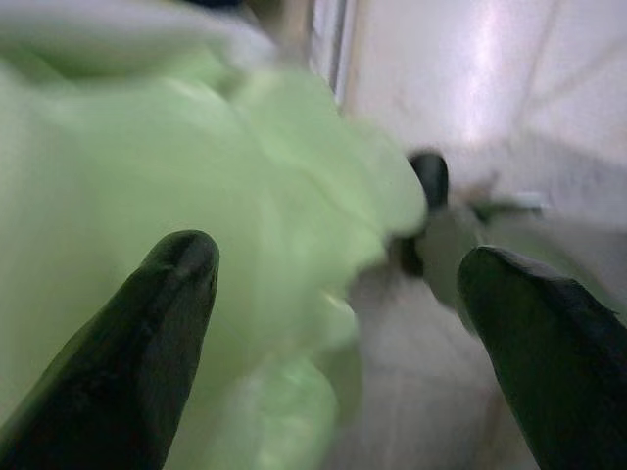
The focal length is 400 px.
Q1. How far is the spot at pixel (354, 34) from me, looking through this camera, in inches?
A1. 23.2 in

Q2. Is the spot at pixel (455, 167) set back farther from the camera than the spot at pixel (602, 315)? Yes or no?
A2. yes

Q3. What is the depth value of the spot at pixel (190, 310), in inches?
A3. 3.2 in

Q4. the spot at pixel (590, 70) further from lens than the spot at pixel (555, 406)
Yes or no?
A4. yes

Q5. What's the straight distance from the spot at pixel (455, 167) over to the spot at pixel (104, 314), in inches?
A5. 23.9 in

Q6. From this vantage point, how far off is the spot at pixel (104, 314), in inches?
A6. 2.6 in

Q7. Please give distance of the spot at pixel (602, 315) from the spot at pixel (354, 34). I need it in inches.
A7. 23.9 in

Q8. How far is the spot at pixel (555, 406) away from the spot at pixel (190, 310), in inches?
A8. 2.7 in

